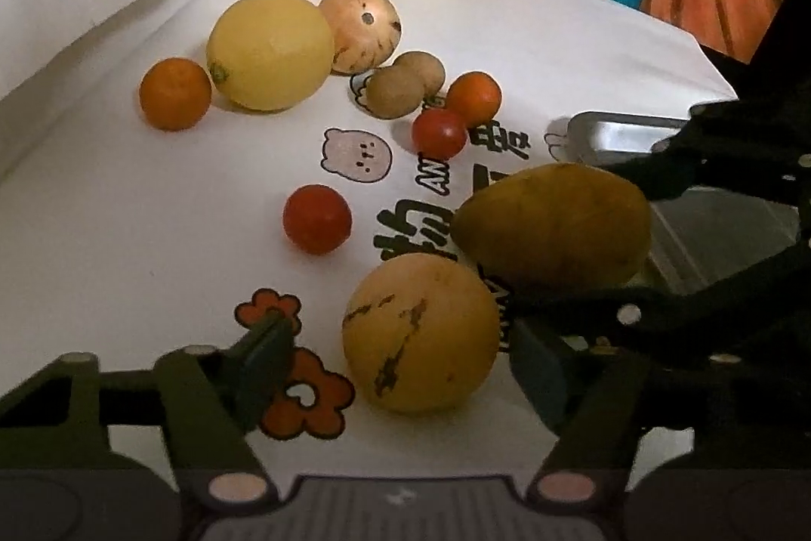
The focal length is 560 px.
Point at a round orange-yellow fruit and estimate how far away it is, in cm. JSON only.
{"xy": [420, 335], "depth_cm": 14.4}
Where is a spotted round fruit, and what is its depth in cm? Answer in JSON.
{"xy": [360, 29], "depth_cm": 28.7}
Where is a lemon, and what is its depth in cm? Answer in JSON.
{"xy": [269, 51], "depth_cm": 23.5}
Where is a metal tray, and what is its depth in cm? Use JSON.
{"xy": [617, 127], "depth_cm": 32.5}
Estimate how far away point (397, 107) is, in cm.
28.0
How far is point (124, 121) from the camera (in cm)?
22.8
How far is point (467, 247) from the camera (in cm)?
21.2
